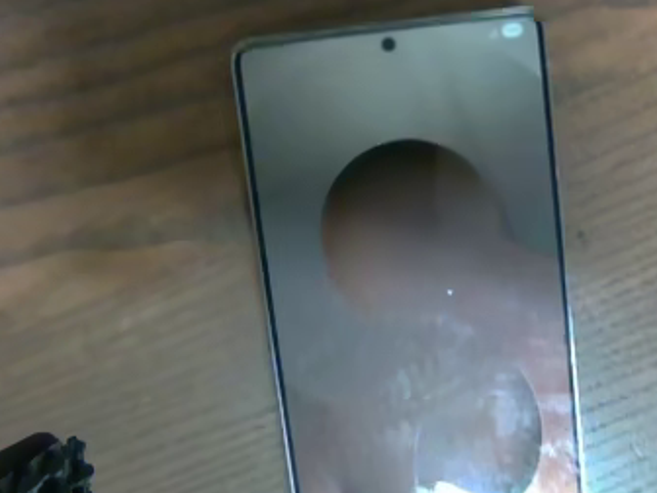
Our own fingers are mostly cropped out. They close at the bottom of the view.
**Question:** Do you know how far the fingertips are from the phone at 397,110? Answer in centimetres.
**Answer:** about 9.1 centimetres

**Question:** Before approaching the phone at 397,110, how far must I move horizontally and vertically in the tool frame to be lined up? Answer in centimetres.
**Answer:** right by 0.4 centimetres / up by 3.4 centimetres

